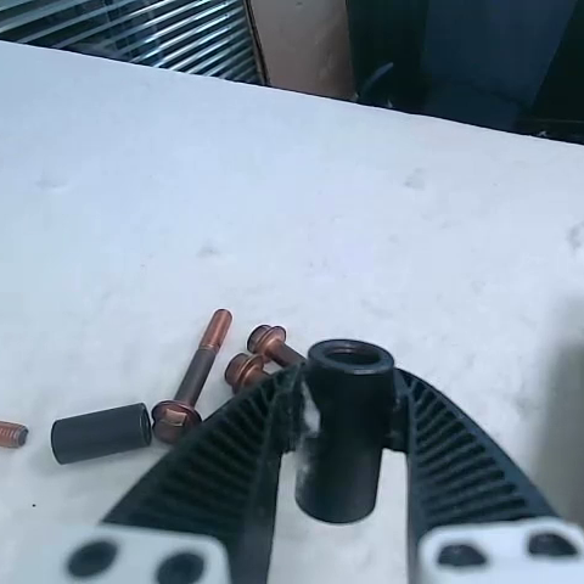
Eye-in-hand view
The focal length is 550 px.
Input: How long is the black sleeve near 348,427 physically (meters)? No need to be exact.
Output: 0.04 meters
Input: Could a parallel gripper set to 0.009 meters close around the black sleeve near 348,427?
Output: No
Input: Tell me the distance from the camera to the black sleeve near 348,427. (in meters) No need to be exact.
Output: 0.13 meters
